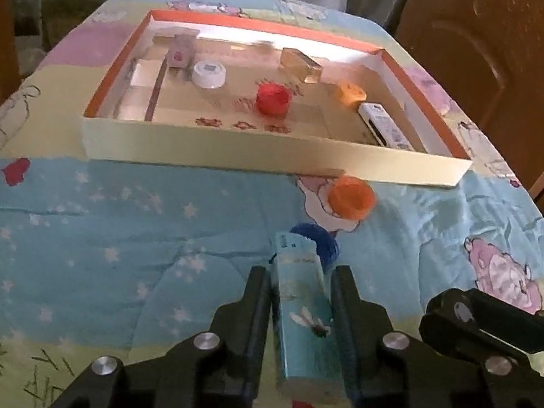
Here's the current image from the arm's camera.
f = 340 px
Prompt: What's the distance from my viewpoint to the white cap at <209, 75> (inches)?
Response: It's 10.6 inches away.

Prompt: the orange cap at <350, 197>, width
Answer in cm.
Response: About 3.0 centimetres, judging by the image.

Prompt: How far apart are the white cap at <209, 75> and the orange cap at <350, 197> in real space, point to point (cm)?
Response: Around 15.8 centimetres.

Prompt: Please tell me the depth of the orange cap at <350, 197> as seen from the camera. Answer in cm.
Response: Its depth is about 22.3 centimetres.

